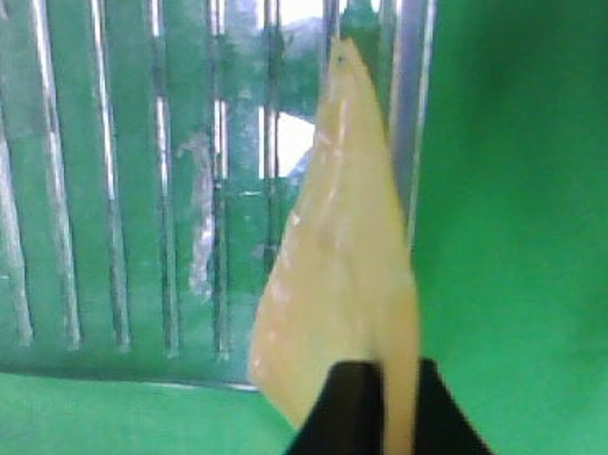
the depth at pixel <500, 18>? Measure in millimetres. Approximately 144mm.
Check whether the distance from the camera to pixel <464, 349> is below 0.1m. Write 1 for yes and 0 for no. 0
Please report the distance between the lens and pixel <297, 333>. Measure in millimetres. Pixel <297, 333> sits about 164mm away.
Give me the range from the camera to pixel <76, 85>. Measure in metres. 0.161m from the camera.
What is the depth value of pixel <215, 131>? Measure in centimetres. Roughly 16.1cm.
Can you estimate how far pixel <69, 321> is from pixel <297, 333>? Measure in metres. That's roughly 0.053m.
